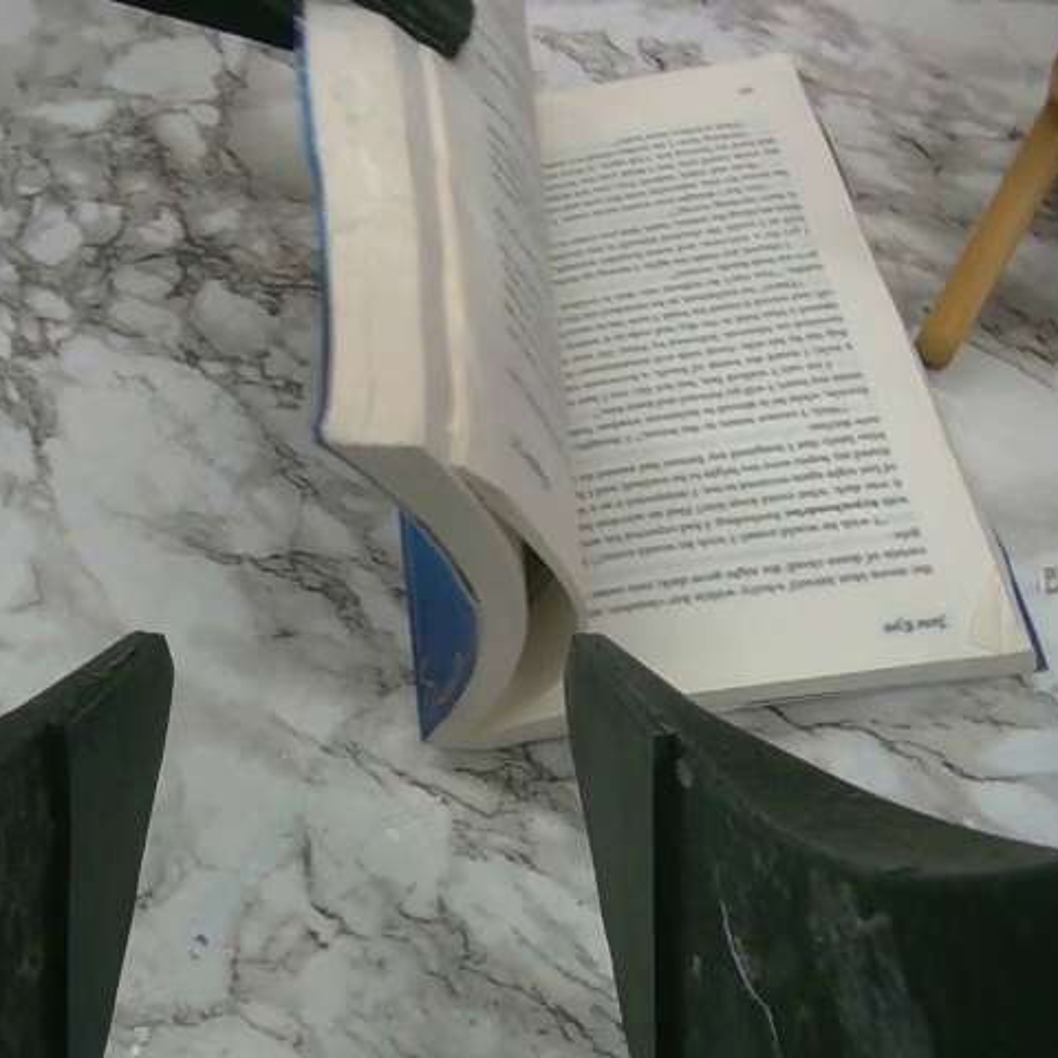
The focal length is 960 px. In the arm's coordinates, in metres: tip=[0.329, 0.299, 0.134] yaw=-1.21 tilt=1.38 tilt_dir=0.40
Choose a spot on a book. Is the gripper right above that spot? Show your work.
Book: pixel (622, 395)
Going straight down, the gripper lands at: (459, 817)
Offset right in the image ≈ 0.055 m
Offset up in the image ≈ 0.108 m
Image right, in the arm's axes = (cos(yaw), sin(yaw)) = (cos(-1.21), sin(-1.21)) = (0.353, -0.936)
Image up, in the arm's axes = (-sin(yaw), cos(yaw)) = (0.936, 0.353)
Move = offset right × image right + offset up × image up = 0.055 × (0.353, -0.936) + 0.108 × (0.936, 0.353) = (0.121, -0.013) m
Target = tip + move = (0.329, 0.299) + (0.121, -0.013) = (0.450, 0.286) m
Distance to move = √(0.121² + (-0.013)²) = 0.122 m
Lined up (within 0.02 m)? 0.122 ≥ 0.02, so no
